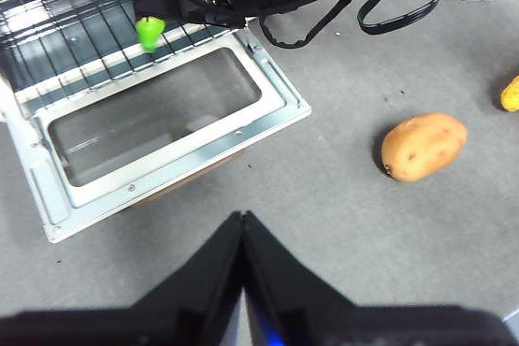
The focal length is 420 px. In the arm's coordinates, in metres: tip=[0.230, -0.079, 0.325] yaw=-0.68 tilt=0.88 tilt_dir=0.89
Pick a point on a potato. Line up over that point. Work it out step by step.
Potato: pixel (425, 143)
Going straight down, the gripper lands at: (244, 342)
Offset right in the picture: about 0.185 m
Offset up in the picture: about 0.177 m
Picture right, in the arm's axes = (cos(yaw), sin(yaw)) = (cos(-0.68), sin(-0.68)) = (0.778, -0.629)
Picture up, in the arm's axes = (-sin(yaw), cos(yaw)) = (0.629, 0.778)
Move = offset right * picture right + offset up * picture up = 0.185 * (0.778, -0.629) + 0.177 * (0.629, 0.778) = (0.255, 0.021) m
Target = tip + move = (0.230, -0.079) + (0.255, 0.021) = (0.485, -0.058) m
Distance to move = sqrt(0.255^2 + 0.021^2) = 0.256 m
Already lined up (within 0.02 m)? 0.256 >= 0.02, so no
